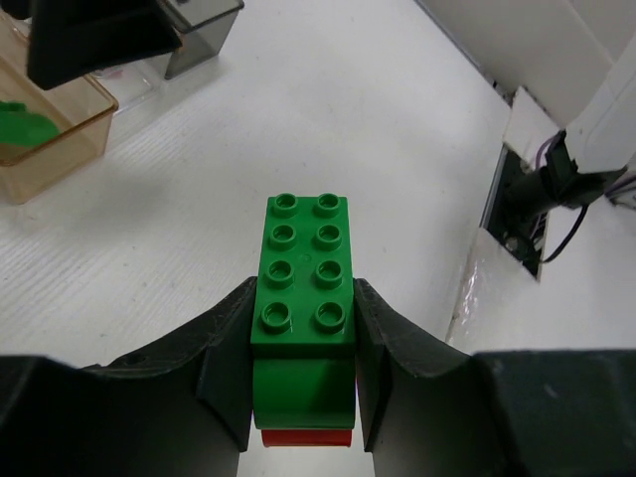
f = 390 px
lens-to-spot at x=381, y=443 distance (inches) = 3
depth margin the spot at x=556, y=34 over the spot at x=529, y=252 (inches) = 4
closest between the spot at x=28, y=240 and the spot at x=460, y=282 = spot at x=28, y=240
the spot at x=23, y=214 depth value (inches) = 10
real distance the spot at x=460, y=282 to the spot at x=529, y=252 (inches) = 7
